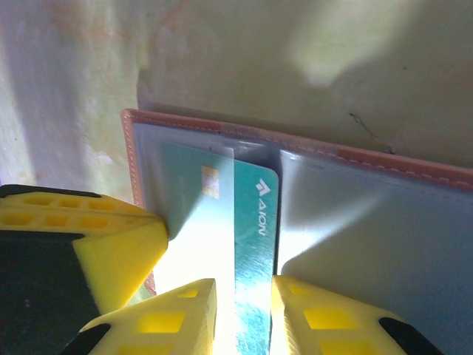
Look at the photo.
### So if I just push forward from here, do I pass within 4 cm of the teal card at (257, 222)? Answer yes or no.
yes

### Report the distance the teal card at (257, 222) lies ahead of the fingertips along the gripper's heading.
Close to 0.012 m.

